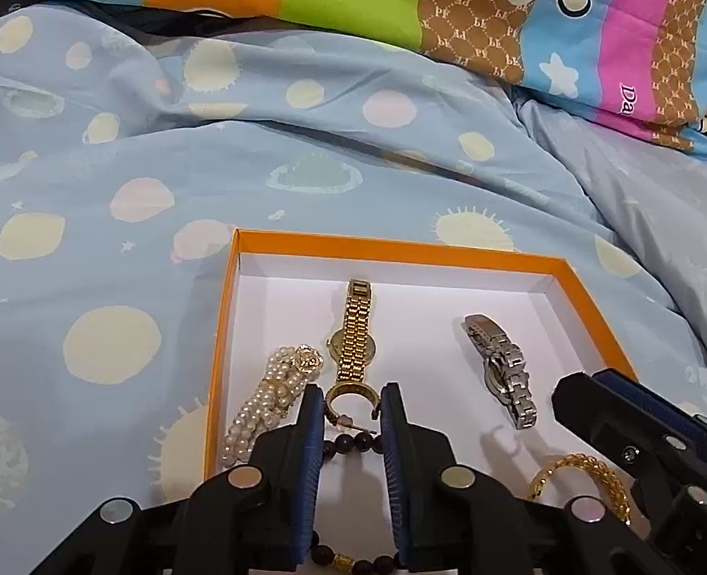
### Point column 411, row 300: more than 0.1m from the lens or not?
yes

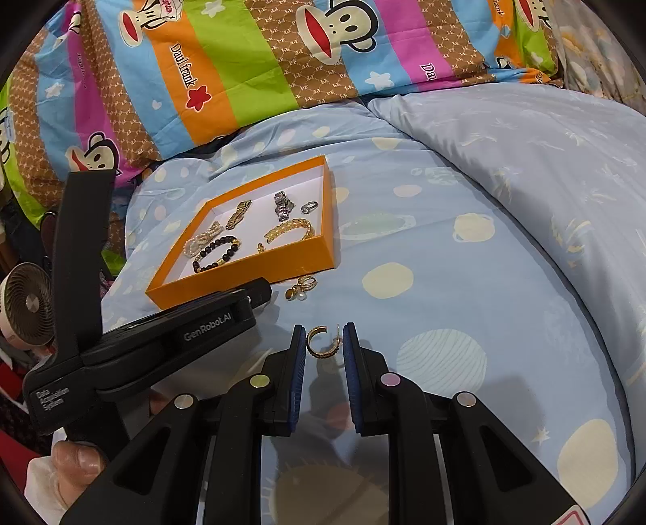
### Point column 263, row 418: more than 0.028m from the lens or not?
yes

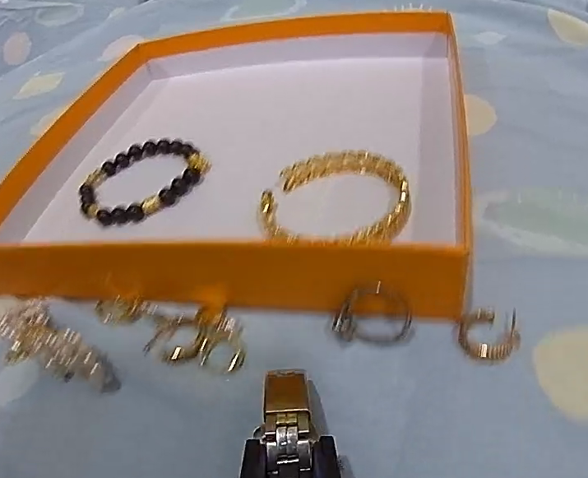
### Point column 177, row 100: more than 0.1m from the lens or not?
yes

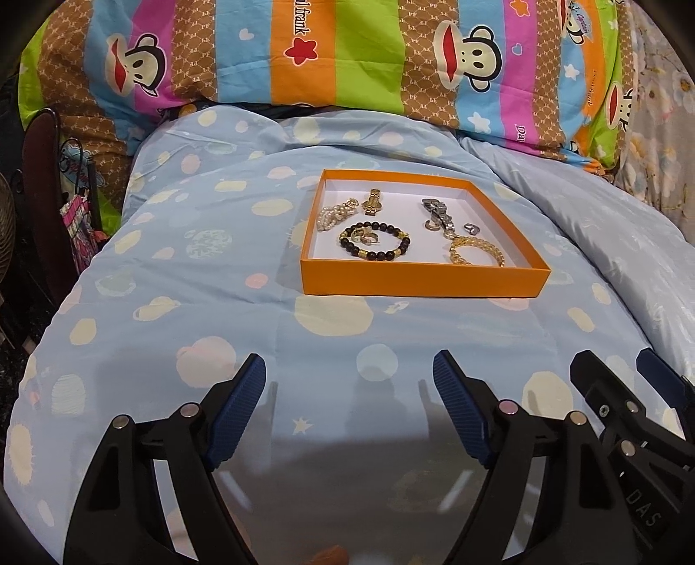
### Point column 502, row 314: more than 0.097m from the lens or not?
yes

